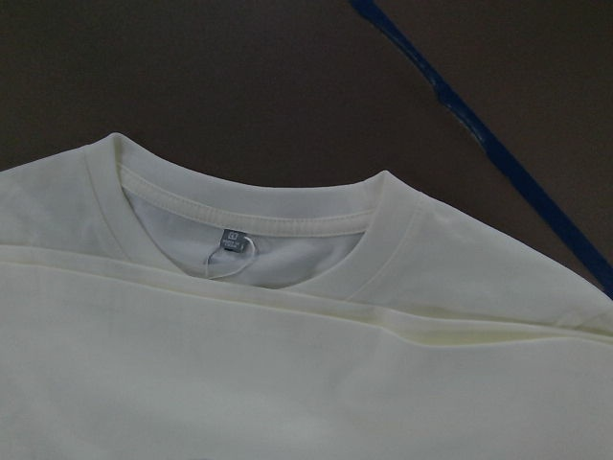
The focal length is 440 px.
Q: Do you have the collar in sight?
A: yes
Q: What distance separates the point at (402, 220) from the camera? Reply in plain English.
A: It's roughly 0.248 m from the lens.
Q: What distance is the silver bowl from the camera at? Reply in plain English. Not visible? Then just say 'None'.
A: None
